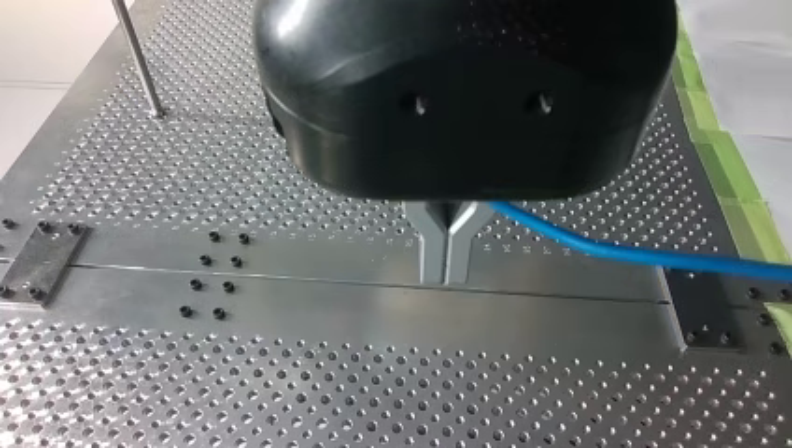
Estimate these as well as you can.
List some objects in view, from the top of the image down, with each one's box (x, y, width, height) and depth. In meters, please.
1. metal rod: [112, 0, 52, 118]; 0.664 m
2. metal plate: [0, 0, 730, 301]; 0.626 m
3. metal plate: [0, 269, 792, 177]; 0.487 m

